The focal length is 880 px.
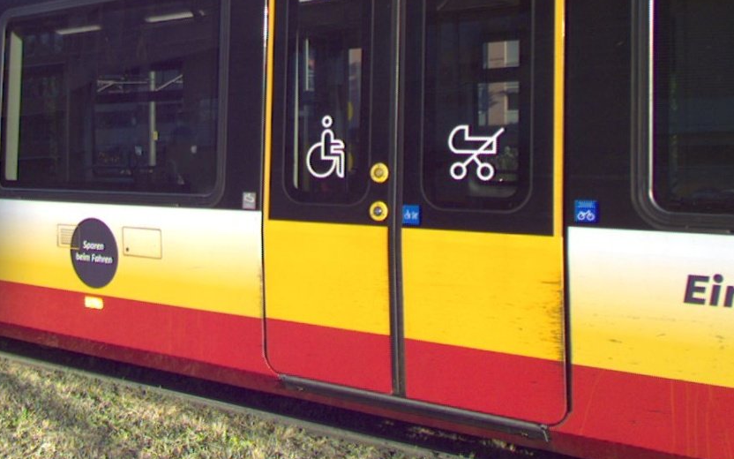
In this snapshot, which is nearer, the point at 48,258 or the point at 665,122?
the point at 665,122

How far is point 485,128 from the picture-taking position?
3891mm

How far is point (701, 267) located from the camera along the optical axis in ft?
11.7

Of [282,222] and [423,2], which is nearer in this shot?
[423,2]

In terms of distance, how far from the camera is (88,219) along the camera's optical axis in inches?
204

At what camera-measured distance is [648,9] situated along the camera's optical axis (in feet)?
12.0

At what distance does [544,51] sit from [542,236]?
0.74 m

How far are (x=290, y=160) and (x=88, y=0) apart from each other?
166 cm

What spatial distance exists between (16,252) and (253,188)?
6.67 ft

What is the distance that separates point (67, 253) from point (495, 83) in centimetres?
290

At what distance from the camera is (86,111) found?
8.76m

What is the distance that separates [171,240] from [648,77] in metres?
2.55

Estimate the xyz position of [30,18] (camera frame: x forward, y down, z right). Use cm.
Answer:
(544, -134, -220)

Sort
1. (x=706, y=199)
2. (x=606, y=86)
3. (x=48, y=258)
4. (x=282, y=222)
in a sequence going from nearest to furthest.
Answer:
(x=706, y=199), (x=606, y=86), (x=282, y=222), (x=48, y=258)

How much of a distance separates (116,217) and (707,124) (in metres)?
3.12

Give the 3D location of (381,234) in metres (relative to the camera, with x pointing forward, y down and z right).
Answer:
(4.27, 0.02, 0.06)

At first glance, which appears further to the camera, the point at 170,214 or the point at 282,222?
the point at 170,214

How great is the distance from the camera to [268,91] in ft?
14.8

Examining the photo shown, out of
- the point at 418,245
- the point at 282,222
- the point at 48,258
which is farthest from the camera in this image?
the point at 48,258

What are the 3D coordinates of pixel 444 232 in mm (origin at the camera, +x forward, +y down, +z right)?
(4102, 6, 326)

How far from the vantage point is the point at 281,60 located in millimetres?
4584

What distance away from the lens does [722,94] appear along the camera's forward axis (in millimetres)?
3574

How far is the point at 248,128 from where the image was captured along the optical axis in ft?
15.0
